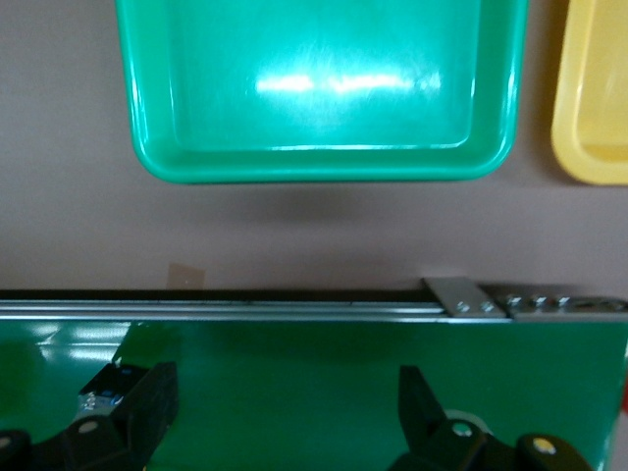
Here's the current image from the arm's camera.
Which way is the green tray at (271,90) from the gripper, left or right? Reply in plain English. The lateral correction needed for the green tray at (271,90) is to the left.
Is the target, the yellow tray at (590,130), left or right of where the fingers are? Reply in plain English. To grasp the yellow tray at (590,130), the jaws have to slide right.
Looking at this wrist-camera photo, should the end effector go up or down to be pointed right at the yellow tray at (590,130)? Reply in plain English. For pointing at the yellow tray at (590,130), the required shift in the wrist image is up.
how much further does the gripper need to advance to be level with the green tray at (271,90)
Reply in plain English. Along the gripper's pointing direction, the green tray at (271,90) lies ahead of the fingertips by 11.9 centimeters.
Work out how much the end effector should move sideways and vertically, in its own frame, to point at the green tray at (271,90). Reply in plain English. The sideways and vertical offset from the gripper's axis to the green tray at (271,90) is 2.0 centimeters to the left and 14.9 centimeters up.
